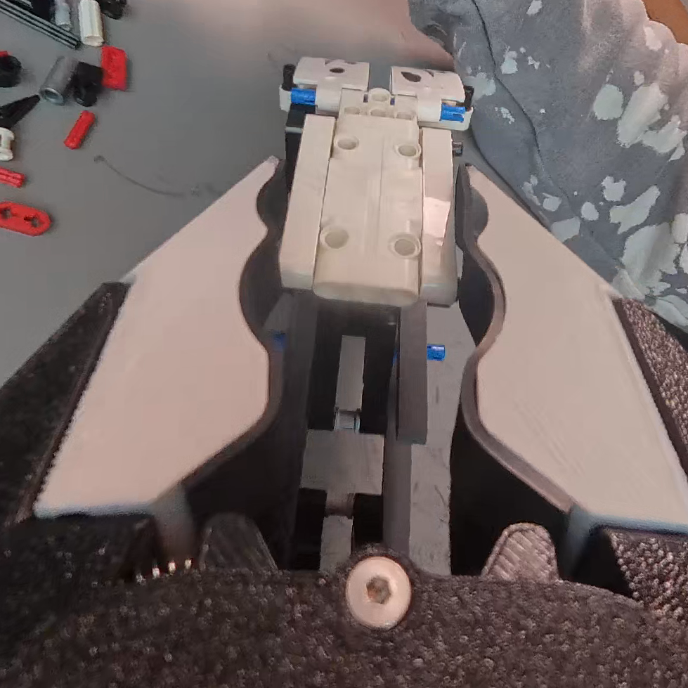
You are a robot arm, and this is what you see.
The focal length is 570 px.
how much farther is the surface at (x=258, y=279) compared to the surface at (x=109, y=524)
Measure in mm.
33
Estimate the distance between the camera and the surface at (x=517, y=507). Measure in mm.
74
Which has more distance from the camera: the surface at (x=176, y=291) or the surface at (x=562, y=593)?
surface at (x=176, y=291)
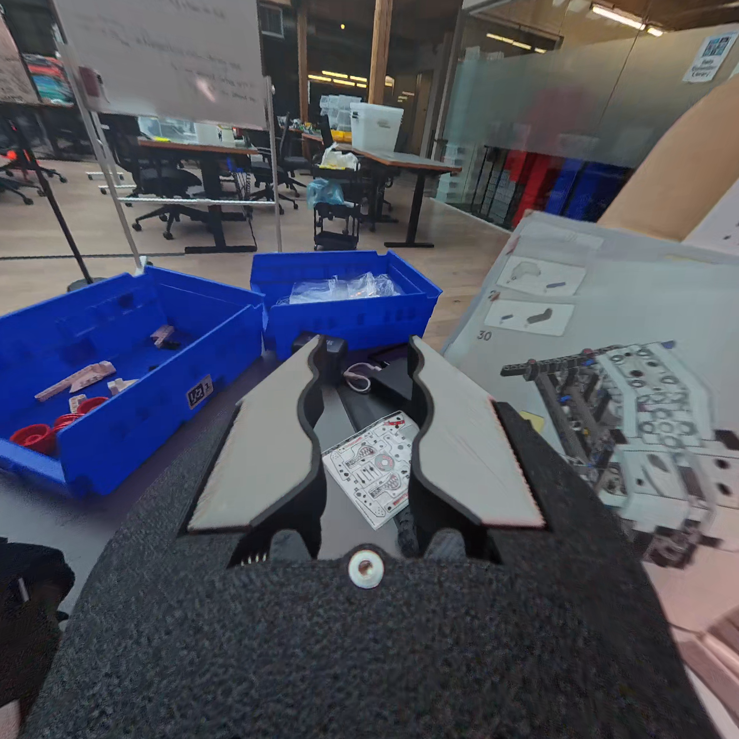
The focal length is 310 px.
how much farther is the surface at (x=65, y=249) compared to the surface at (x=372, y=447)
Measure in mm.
2065
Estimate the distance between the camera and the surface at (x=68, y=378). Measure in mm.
403
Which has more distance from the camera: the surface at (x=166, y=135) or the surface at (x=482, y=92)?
surface at (x=482, y=92)
